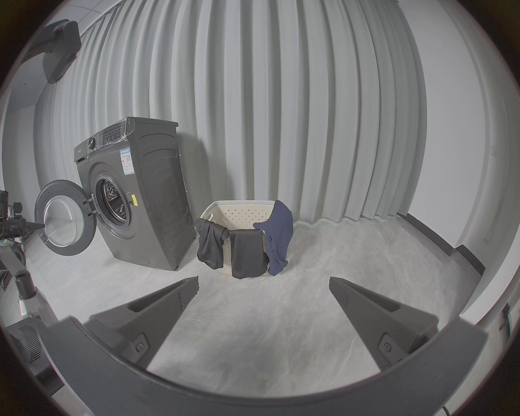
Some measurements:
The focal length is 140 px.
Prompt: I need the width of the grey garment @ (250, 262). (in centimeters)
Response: about 15.1 centimeters

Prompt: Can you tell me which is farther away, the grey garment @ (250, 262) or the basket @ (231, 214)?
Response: the basket

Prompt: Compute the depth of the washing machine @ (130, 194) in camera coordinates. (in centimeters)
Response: about 50.4 centimeters

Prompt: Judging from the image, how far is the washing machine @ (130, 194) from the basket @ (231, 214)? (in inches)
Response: about 21.6 inches

